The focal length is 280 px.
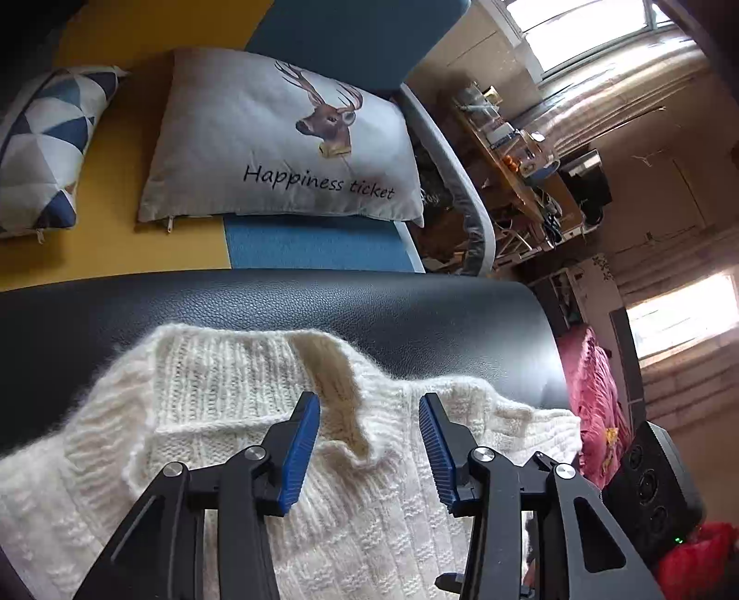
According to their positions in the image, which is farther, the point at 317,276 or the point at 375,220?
the point at 375,220

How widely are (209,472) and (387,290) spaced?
182 mm

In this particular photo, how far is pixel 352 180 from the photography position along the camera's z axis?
16.83 inches

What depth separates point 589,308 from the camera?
2067 mm

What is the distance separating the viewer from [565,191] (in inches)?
57.36

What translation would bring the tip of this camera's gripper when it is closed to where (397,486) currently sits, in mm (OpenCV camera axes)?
(17, 58, 15)

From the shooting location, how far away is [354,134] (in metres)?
0.394

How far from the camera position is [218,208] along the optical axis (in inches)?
12.58

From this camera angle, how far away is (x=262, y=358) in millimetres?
122

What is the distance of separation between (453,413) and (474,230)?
0.396 meters

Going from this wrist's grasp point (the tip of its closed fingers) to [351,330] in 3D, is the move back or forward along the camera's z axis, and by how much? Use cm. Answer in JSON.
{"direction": "forward", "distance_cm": 5.3}

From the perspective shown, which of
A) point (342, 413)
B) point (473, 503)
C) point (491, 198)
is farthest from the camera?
point (491, 198)

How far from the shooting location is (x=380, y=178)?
0.458m

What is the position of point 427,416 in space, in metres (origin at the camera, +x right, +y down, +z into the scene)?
(0.023, 0.036, 0.106)

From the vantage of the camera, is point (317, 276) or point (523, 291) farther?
point (523, 291)

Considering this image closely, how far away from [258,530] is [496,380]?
296 millimetres

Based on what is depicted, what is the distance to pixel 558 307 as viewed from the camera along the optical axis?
2144mm

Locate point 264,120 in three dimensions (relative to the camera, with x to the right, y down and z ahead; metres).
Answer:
(-0.139, -0.276, 0.293)

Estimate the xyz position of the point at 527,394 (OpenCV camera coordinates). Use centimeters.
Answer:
(22.1, 9.7, 34.5)

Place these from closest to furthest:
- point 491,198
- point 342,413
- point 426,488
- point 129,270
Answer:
point 342,413 < point 426,488 < point 129,270 < point 491,198

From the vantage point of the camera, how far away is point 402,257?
0.573 meters

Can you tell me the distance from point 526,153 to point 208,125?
114.1 cm

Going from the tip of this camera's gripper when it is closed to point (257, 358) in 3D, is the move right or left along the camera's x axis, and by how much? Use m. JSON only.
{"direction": "left", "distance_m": 0.049}

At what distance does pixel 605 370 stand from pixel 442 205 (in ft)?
5.505

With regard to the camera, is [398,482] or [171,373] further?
[398,482]

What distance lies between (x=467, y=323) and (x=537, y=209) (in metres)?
1.164

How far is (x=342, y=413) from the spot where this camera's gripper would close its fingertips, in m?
0.015
